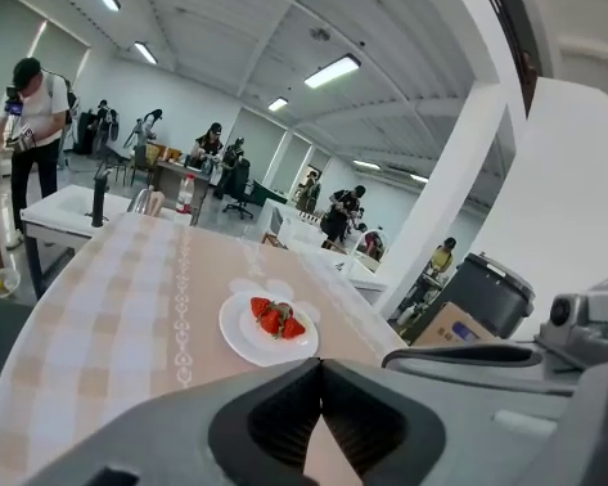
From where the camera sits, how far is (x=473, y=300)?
965 millimetres

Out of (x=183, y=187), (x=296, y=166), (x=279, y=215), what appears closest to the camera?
(x=183, y=187)

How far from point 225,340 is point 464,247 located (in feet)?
16.442

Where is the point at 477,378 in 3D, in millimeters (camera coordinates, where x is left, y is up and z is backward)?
(-76, -58, -53)

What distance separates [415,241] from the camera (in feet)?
4.145

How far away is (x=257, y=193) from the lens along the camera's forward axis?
16.145ft

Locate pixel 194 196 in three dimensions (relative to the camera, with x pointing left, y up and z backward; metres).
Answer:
(1.695, 0.750, -2.833)

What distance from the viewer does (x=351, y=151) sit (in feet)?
16.495

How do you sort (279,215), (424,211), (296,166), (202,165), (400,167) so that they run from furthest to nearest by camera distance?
(296,166) > (400,167) > (202,165) > (279,215) > (424,211)

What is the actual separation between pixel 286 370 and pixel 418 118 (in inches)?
127.48

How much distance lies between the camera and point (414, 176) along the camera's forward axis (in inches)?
171.52

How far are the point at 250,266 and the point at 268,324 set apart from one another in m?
0.190

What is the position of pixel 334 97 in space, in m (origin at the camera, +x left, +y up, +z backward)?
(-0.516, 2.712, -3.160)

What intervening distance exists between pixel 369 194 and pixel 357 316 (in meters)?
5.423

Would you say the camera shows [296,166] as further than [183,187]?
Yes

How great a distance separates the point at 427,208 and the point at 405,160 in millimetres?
3655

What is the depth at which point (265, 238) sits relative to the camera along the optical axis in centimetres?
159.9

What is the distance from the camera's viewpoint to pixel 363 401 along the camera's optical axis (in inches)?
2.43

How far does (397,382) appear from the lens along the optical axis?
6.2 cm

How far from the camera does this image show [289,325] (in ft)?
0.875

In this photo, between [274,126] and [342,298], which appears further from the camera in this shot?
[274,126]

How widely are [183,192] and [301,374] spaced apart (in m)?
1.031

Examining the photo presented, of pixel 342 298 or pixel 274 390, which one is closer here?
pixel 274 390
